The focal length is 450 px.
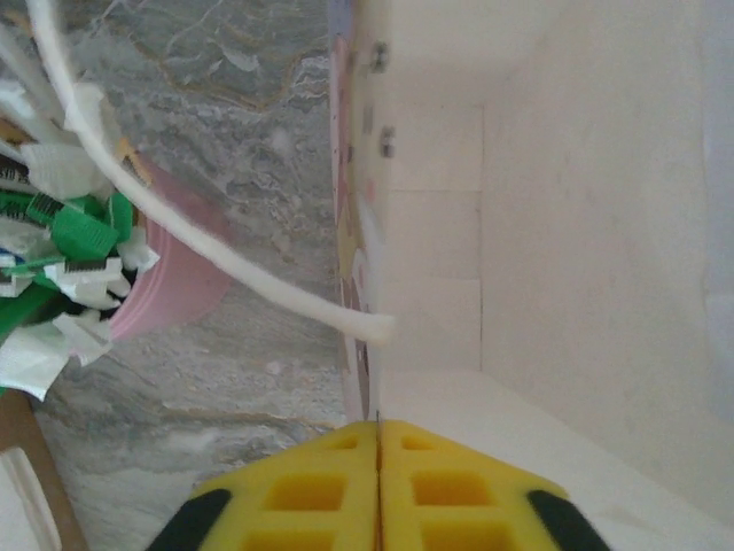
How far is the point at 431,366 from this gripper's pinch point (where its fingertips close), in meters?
0.260

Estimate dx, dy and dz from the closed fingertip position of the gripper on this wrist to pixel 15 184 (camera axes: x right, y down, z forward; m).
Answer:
(-0.102, -0.061, 0.033)

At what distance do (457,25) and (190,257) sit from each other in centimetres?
19.9

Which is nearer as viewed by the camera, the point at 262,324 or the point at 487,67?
the point at 487,67

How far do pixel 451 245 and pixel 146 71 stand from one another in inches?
10.47

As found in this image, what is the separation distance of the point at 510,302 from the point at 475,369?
0.244 ft

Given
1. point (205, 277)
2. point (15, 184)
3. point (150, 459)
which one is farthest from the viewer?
point (150, 459)

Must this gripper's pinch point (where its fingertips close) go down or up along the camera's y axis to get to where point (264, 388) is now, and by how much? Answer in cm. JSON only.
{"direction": "down", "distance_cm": 5.0}

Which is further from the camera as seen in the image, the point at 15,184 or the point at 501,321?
the point at 501,321

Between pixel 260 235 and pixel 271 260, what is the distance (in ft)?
0.065

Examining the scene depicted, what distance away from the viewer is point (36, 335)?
123 mm

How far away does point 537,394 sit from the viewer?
26.6 cm

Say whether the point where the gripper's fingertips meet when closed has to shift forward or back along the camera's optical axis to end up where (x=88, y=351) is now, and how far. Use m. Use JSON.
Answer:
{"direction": "forward", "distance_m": 0.036}

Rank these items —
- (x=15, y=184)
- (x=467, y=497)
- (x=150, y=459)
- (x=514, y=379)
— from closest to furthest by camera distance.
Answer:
(x=467, y=497) < (x=15, y=184) < (x=514, y=379) < (x=150, y=459)

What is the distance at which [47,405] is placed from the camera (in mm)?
329

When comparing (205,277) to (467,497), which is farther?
(205,277)

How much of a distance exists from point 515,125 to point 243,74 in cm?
20.7

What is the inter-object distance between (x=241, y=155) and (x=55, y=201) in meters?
0.229

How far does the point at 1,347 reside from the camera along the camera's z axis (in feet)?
0.391

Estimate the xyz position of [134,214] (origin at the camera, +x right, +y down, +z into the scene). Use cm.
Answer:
(-7.0, -1.8, 13.1)

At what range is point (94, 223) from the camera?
122 millimetres

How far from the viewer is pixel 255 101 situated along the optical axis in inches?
13.52

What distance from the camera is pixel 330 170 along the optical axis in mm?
346

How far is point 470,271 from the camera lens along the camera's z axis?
346mm

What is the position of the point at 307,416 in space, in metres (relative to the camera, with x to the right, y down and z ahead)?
(-0.049, 0.107, 0.344)

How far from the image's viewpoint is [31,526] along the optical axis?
29.6 centimetres

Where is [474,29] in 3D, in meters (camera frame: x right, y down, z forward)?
(0.059, -0.144, 0.260)
